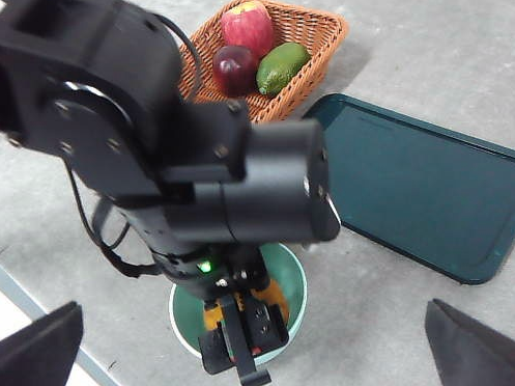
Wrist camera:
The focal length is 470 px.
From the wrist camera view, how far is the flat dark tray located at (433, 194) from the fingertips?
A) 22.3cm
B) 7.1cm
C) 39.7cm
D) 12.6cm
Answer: C
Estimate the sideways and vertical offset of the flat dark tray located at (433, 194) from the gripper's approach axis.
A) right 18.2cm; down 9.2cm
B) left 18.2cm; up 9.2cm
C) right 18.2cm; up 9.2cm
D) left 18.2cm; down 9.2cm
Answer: A
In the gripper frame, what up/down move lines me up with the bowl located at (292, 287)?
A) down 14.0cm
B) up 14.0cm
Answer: A
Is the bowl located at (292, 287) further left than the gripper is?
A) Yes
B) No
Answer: B
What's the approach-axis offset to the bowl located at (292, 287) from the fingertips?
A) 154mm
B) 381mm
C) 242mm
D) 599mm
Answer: C
